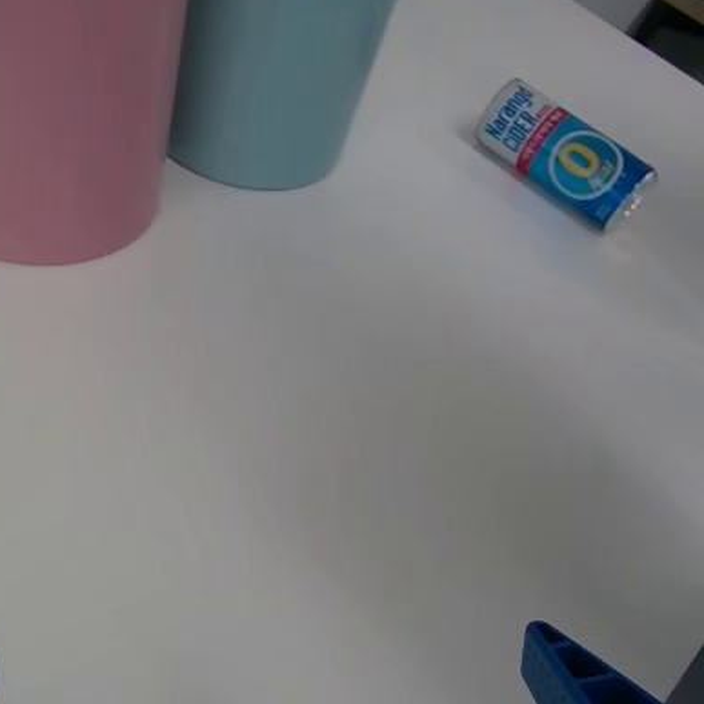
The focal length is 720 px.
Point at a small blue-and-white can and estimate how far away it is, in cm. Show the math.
Location: (570, 155)
Endpoints: (488, 108), (636, 205)
Apparent span = sqrt((636 - 488)^2 + (205 - 108)^2) = 177 px
Real span: about 13.0 cm
Depth = focal length * real span / apparent span = 720 * 13.0 / 177 = 52.9 cm
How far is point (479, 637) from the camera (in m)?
0.343
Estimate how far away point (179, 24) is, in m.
0.334
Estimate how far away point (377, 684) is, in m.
0.319
